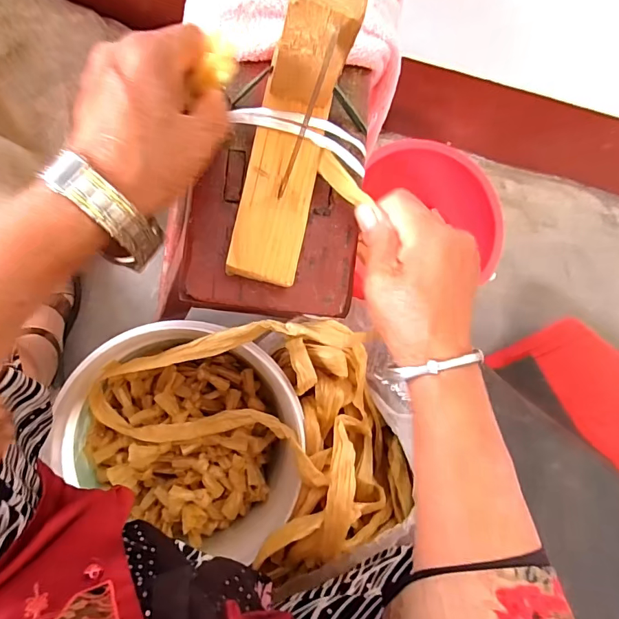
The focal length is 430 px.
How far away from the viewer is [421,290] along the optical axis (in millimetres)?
264

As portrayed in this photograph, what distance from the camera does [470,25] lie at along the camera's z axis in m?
0.998

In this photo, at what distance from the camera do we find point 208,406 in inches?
21.17

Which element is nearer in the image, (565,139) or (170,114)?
(170,114)

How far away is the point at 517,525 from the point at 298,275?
0.650 feet

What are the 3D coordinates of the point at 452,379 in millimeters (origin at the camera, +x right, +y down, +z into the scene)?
(83, 42, 264)

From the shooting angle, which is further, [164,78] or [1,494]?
[1,494]

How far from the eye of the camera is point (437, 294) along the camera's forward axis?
0.263 metres

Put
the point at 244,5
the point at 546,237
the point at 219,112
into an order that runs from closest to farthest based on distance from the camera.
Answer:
the point at 219,112 → the point at 244,5 → the point at 546,237

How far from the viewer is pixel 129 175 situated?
203 mm

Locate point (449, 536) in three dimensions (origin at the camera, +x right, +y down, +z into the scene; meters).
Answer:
(0.079, 0.131, 0.252)

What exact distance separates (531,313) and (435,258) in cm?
67.4

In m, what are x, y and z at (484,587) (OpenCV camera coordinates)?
(0.093, 0.149, 0.236)

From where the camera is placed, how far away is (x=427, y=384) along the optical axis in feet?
0.869

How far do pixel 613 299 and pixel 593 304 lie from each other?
0.142 ft

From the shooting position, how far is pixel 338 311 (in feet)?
0.999

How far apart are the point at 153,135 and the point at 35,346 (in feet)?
1.379

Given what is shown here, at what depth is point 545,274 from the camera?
857 mm

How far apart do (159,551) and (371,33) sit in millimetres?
428

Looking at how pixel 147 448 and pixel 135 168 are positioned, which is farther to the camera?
pixel 147 448

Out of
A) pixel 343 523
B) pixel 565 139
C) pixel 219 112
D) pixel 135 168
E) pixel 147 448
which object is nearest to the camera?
pixel 135 168

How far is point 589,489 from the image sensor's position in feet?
1.878
